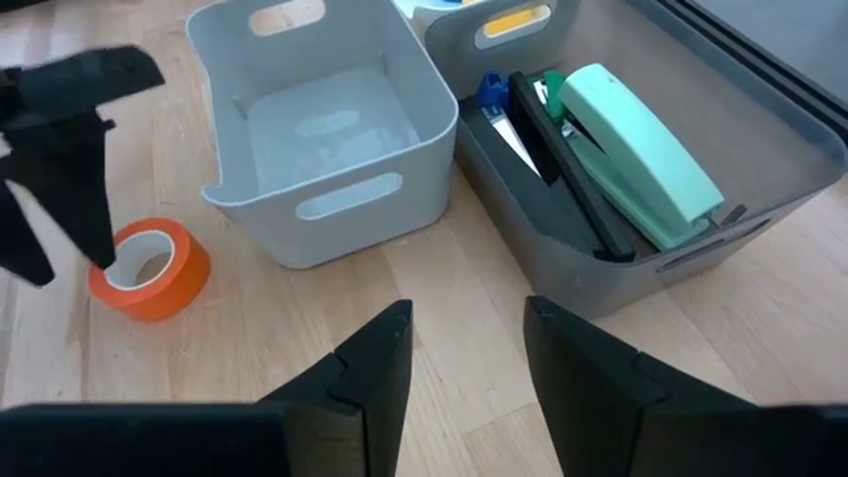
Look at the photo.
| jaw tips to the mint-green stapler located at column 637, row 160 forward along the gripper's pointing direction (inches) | 6 |
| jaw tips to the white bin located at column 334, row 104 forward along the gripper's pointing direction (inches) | 11 |
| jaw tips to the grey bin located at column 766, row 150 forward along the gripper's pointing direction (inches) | 5 |
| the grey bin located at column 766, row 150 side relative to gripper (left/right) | right |
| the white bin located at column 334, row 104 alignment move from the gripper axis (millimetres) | 86 to the left / 38 up |
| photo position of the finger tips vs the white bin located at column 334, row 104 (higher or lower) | lower |
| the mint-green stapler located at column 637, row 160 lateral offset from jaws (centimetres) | 11 to the right |
